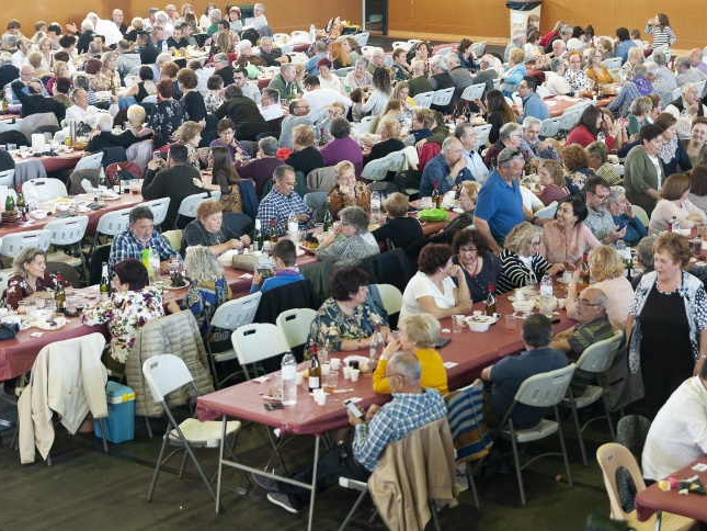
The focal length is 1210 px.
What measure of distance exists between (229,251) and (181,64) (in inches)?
409

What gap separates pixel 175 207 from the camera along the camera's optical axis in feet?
37.6

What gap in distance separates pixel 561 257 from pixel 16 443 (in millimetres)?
4306

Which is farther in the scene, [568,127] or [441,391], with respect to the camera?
[568,127]

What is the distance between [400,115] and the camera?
46.0 ft

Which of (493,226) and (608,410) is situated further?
(493,226)

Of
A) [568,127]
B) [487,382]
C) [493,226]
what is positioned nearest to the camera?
[487,382]

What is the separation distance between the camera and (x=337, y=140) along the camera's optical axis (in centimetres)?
1262

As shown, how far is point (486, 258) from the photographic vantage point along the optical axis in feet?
29.6

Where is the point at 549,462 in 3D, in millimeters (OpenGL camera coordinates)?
(1234, -1238, -7654)

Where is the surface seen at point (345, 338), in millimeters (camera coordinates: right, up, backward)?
(-49, -467, -7773)

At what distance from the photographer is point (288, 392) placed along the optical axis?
688 cm

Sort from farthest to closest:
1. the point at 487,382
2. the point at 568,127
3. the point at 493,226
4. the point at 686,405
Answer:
the point at 568,127, the point at 493,226, the point at 487,382, the point at 686,405

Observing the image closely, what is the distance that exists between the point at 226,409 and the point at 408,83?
32.7 feet

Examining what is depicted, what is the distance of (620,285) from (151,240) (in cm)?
365

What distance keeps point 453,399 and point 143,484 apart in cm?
201

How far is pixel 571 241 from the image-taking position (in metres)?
9.49

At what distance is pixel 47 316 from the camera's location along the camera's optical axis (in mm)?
8221

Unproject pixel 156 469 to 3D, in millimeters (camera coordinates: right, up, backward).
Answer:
(-1185, -1221, -7281)

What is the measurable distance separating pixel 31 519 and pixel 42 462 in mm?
806

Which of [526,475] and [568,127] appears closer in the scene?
[526,475]

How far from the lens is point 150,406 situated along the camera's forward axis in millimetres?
7928

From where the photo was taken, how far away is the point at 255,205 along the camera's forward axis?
37.0 ft
